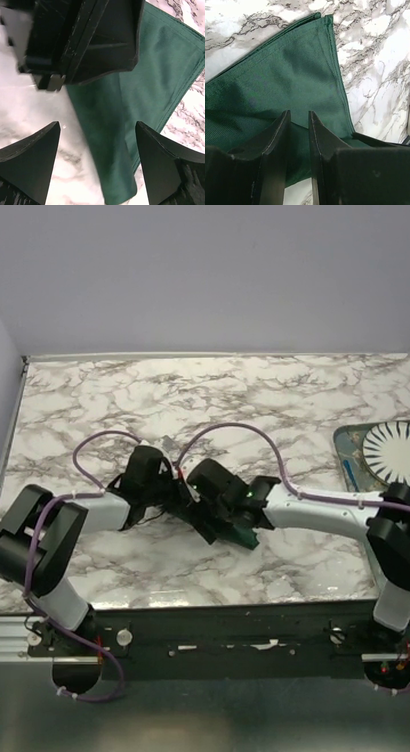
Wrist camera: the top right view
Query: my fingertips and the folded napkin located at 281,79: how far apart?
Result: 3.2 centimeters
